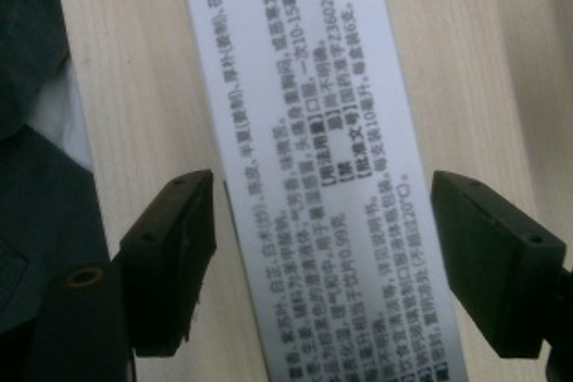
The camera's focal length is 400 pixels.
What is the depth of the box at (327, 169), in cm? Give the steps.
True span: about 2.6 cm
Endpoints: (228, 191), (417, 150)
Apparent span = sqrt((417 - 228)^2 + (191 - 150)^2) = 193 px
Depth = focal length * true span / apparent span = 400 * 2.6 / 193 = 5.4 cm
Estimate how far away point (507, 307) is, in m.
0.07
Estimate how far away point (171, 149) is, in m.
0.15
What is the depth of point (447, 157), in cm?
14.7
